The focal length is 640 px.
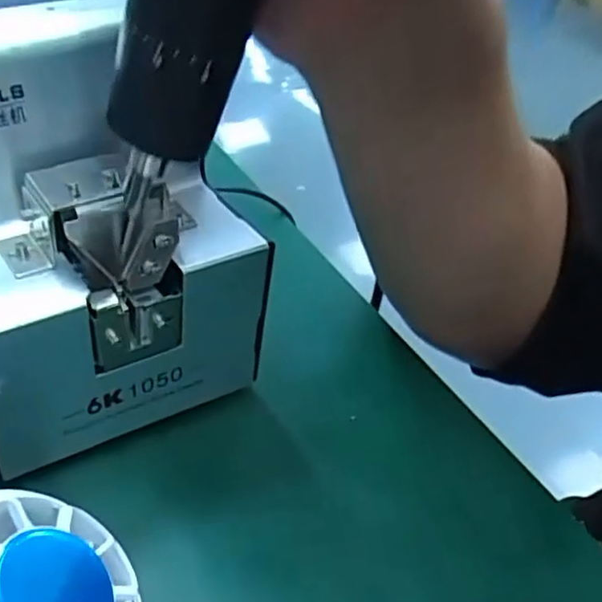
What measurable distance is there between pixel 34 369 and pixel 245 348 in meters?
0.096

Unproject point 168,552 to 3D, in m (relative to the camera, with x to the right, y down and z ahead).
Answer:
(-0.053, 0.102, 0.241)

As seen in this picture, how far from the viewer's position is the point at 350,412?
312 millimetres

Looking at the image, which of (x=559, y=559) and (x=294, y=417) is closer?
(x=559, y=559)

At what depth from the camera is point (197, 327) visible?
10.07 inches

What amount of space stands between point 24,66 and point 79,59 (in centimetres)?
1.9

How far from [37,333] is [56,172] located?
61 millimetres

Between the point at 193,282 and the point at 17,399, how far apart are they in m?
0.078

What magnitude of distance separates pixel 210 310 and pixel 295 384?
0.088 metres

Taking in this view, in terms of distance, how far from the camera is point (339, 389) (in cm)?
32.4

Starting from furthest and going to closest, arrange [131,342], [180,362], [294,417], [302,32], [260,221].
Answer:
[260,221] > [294,417] > [180,362] > [131,342] > [302,32]

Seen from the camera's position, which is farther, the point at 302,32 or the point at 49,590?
the point at 302,32

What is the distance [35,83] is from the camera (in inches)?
8.69

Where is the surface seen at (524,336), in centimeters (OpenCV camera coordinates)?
(10.8, 2.1, 34.5)

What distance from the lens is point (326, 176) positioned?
42.7cm

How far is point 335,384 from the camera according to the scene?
32.7 cm

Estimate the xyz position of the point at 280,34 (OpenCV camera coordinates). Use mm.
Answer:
(-8, -73, 202)

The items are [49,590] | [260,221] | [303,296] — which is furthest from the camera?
[260,221]

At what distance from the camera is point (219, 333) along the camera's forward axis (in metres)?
0.265

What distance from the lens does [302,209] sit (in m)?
0.436

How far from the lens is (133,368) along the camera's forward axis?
246mm

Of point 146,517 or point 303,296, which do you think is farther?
point 303,296

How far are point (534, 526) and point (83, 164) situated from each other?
22.8 cm
